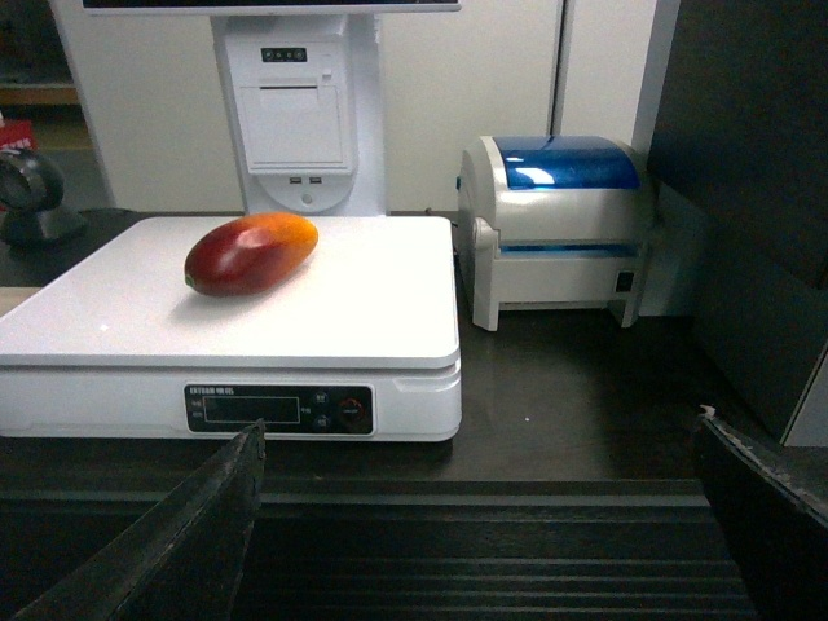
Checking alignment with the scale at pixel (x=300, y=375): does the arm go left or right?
Left!
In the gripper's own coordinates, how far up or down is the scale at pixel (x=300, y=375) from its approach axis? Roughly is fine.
The gripper should go 6 in down.
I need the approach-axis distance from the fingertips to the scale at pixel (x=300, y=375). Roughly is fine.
8 in or so.
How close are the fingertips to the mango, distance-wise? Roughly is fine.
The gap is 13 in.
